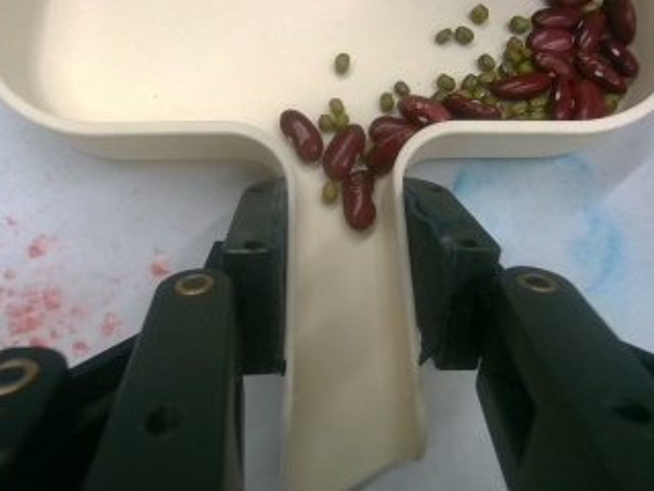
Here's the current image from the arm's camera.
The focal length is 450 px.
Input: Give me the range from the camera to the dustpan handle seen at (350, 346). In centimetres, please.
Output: Roughly 9.8 cm.
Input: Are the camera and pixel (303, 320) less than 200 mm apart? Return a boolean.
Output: True
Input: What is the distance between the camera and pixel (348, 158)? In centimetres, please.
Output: Roughly 10.4 cm.
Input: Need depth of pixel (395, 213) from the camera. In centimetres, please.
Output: Roughly 9.0 cm.
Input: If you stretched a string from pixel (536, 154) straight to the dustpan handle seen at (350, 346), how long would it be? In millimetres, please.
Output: Roughly 63 mm.
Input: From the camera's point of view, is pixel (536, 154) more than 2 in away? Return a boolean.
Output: True
